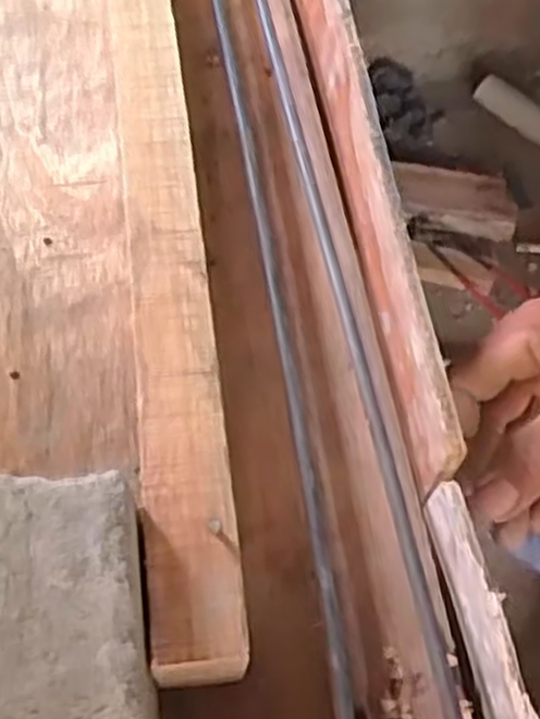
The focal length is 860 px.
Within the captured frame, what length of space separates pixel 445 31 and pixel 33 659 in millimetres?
1745

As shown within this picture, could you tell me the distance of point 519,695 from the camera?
0.294 m

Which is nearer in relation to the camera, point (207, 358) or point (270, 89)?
point (207, 358)

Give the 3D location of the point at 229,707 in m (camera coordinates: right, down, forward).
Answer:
(-0.015, 0.129, 0.323)

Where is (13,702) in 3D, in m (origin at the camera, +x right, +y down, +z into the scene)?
(-0.076, 0.101, 0.255)

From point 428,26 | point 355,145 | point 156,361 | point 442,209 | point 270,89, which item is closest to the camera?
point 156,361

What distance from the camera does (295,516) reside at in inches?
14.57

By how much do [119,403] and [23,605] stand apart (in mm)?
134

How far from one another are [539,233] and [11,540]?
1.556 metres

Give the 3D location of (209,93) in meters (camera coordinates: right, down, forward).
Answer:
(-0.035, -0.157, 0.496)

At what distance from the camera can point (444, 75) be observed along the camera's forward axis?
72.49 inches

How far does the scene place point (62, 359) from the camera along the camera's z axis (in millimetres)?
404

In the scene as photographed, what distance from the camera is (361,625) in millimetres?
345

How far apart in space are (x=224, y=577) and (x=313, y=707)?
0.222 feet

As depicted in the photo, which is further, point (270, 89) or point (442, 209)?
point (442, 209)

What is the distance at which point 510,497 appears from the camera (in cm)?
35.6

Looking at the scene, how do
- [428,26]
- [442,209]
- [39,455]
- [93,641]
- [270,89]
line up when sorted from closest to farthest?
[93,641]
[39,455]
[270,89]
[442,209]
[428,26]

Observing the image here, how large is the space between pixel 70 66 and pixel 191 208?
0.606 feet

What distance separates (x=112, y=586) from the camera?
0.898 feet

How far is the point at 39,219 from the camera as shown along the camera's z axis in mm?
445

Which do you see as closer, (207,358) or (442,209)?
(207,358)

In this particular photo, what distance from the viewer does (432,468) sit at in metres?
0.341
